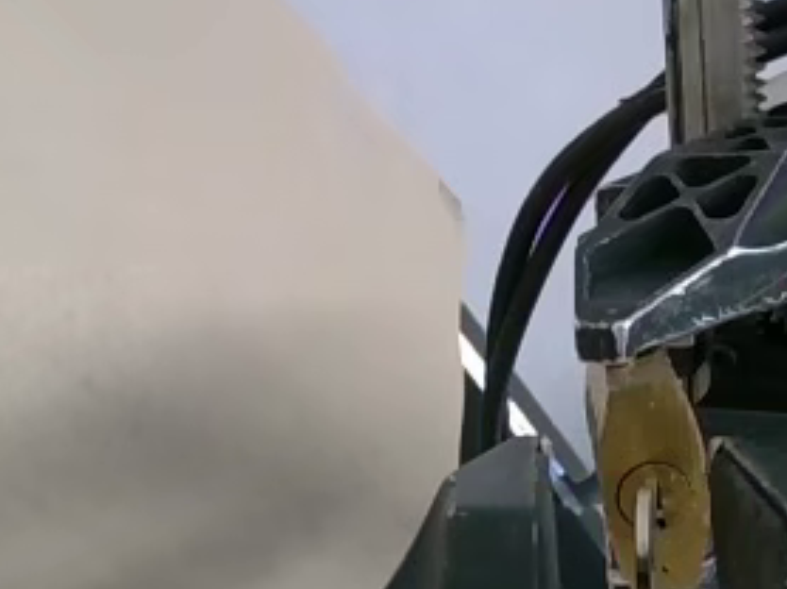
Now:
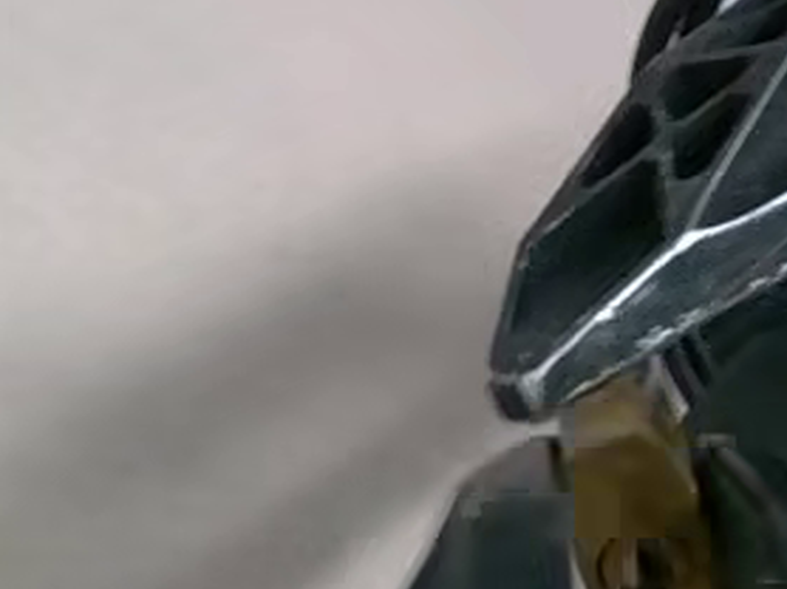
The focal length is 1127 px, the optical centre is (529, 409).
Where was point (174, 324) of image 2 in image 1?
out of view
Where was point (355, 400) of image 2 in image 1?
[142, 515]
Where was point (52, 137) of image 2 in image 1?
out of view
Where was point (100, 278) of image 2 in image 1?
out of view
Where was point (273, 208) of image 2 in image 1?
[86, 317]
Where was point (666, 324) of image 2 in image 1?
moved
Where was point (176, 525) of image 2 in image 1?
out of view
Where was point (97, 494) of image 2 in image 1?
out of view
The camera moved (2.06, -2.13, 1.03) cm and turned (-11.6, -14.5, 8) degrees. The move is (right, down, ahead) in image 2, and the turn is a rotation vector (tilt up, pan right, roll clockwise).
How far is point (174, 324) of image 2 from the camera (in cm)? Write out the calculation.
Match in image 1: out of view, so can't triangulate
Depth by eye: about 25.4 cm
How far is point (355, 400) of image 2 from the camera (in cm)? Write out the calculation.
Match in image 1: (142, 515)
Lens distortion: small
With the camera's turn undone = (142, 515) rotated by (11.6, 14.5, -8) degrees = (443, 317)
Parallax in x = 443 - 355 = 88 px
Pixels from centre = 443 - 529 = -86 px
Depth = (focal length * move right - pixels from centre * move ahead) / parallax = (1127 * 2.06 - (-86) * 1.03) / 88 = (2321.62 - (-88.58)) / 88 = 2410.2 / 88 = 27.4 cm
